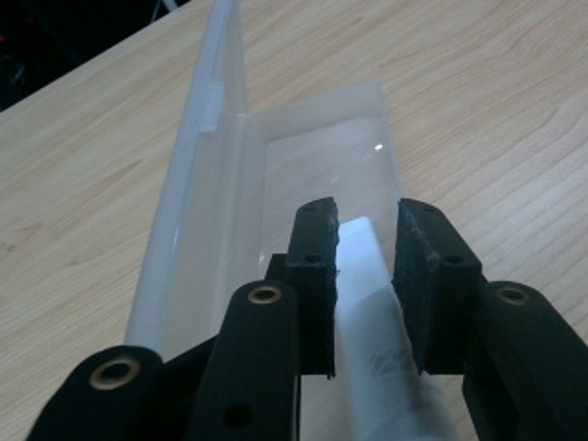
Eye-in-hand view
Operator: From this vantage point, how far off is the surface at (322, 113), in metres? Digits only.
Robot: 0.227
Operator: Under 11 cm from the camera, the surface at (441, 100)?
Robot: No.
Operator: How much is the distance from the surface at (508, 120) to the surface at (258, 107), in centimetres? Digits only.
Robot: 14.5
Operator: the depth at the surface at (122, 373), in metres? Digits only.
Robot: 0.064
